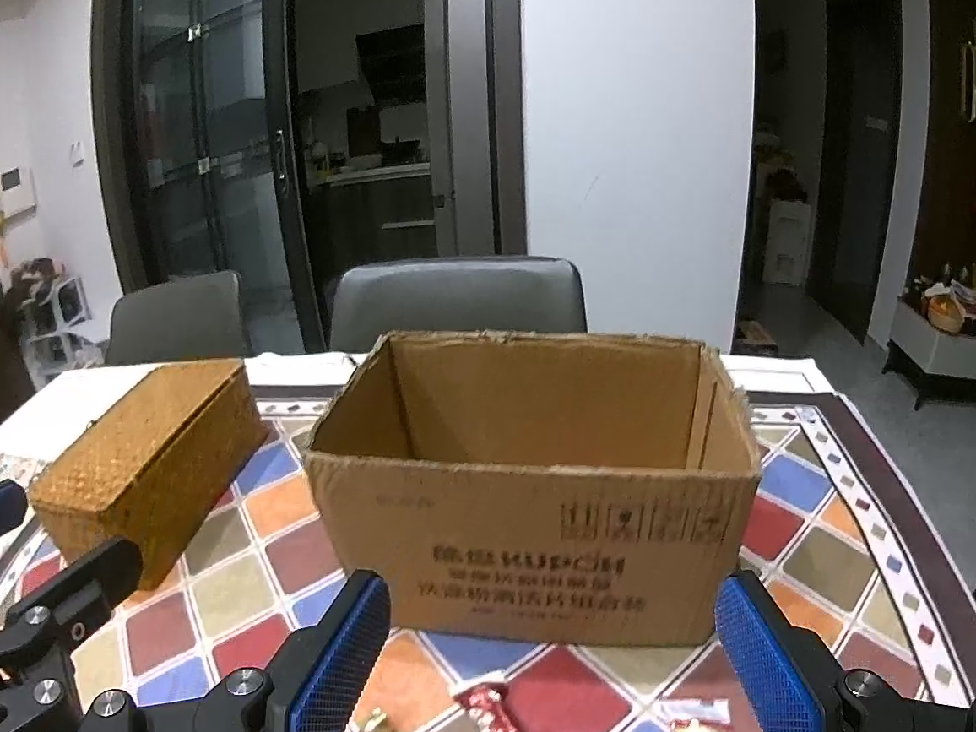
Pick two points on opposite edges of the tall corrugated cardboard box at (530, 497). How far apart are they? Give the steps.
Physical span ≈ 20.3 cm
Opposite edges: (524, 639), (538, 336)
Span in the image = √((538 - 524)² + (639 - 336)²) = 303 px
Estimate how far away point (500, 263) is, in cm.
70.8
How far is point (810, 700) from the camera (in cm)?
7.2
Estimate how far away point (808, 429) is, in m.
0.53
